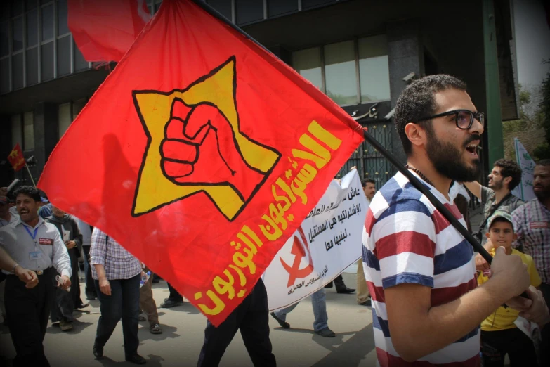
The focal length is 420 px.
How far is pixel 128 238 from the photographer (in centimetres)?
212

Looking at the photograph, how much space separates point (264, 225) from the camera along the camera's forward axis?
2111 mm

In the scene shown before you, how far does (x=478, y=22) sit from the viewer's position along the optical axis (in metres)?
13.6

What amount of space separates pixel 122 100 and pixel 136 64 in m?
0.21

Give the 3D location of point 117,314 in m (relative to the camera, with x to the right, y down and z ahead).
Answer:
(-1.81, 1.51, 4.88)

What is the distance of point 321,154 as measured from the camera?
2.13 m

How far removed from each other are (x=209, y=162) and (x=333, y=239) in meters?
3.47

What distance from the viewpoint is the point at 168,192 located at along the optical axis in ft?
7.08

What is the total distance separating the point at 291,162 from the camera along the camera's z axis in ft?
7.07

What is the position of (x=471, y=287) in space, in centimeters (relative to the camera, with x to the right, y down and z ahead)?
(76, 40, 164)

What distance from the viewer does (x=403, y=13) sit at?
12180mm

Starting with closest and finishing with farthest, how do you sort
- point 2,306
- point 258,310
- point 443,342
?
point 443,342 → point 258,310 → point 2,306

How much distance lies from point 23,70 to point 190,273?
20.8 metres

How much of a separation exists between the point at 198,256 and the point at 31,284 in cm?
269

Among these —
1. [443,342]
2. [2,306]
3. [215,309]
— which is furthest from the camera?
[2,306]

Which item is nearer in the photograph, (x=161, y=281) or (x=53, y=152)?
(x=53, y=152)

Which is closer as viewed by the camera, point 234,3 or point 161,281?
point 161,281

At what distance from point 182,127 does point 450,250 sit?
4.59 feet

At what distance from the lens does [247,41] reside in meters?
2.16

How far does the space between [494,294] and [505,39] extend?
1653cm

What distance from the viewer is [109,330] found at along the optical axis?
490 cm

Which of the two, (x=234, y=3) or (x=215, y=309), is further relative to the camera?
(x=234, y=3)

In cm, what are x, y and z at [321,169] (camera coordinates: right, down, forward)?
(23, -7, 212)
